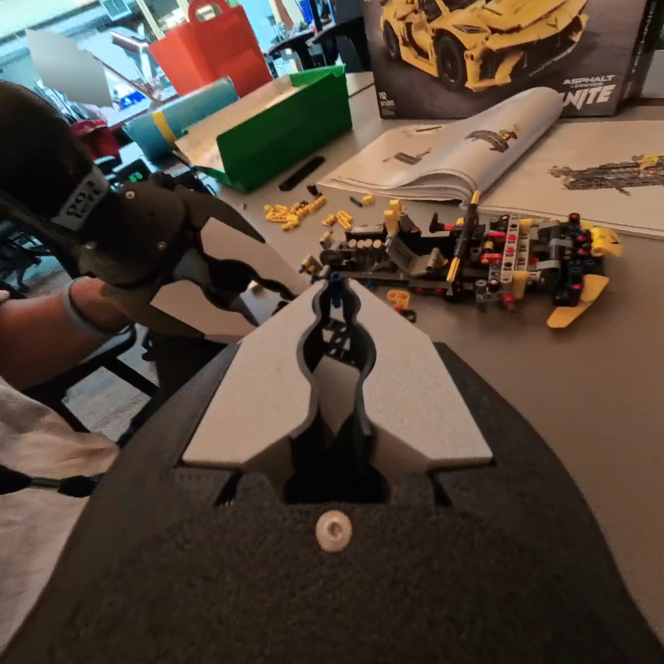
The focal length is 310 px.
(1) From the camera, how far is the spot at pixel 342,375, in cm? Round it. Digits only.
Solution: 24
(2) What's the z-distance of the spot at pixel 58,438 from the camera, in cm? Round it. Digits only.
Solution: 27
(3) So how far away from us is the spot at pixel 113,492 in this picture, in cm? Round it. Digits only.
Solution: 6
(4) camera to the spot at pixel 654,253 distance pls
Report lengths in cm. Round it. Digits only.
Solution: 22
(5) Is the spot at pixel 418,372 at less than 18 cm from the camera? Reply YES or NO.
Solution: YES
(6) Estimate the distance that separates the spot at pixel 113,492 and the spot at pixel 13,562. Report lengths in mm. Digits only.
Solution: 212
